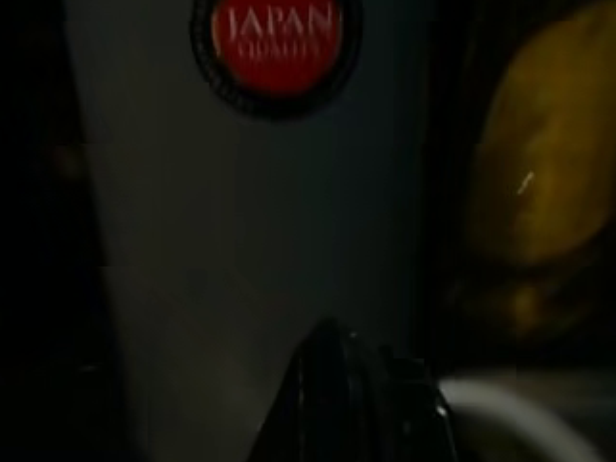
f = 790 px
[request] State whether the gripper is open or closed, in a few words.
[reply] Unclear, too dark to tell
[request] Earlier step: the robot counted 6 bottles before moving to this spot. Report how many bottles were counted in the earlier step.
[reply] 6 bottles
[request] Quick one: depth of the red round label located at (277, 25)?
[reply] Roughly 8.3 inches
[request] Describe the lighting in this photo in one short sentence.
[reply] The scene is very dark and dimly lit.
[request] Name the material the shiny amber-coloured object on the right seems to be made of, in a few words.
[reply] Possibly glass or glossy plastic
